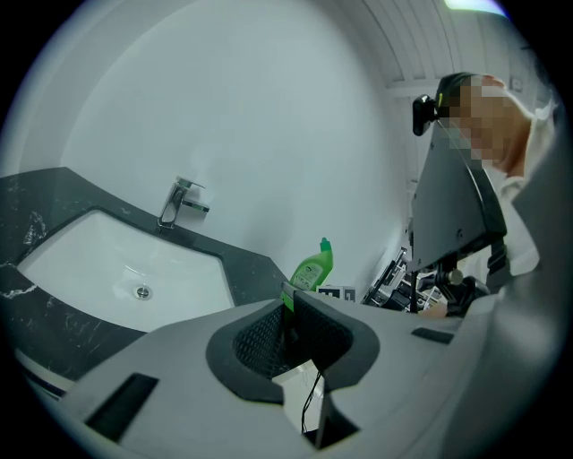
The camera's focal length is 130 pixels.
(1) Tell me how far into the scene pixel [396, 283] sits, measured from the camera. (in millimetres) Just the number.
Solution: 2775
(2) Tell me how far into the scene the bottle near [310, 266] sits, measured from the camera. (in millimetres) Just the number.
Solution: 370
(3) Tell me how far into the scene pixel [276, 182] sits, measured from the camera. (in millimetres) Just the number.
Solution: 588
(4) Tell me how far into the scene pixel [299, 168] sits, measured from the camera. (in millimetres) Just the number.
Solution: 626
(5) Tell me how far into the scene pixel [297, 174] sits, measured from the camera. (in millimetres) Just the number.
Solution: 634
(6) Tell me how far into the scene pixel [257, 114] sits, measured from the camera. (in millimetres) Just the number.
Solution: 424
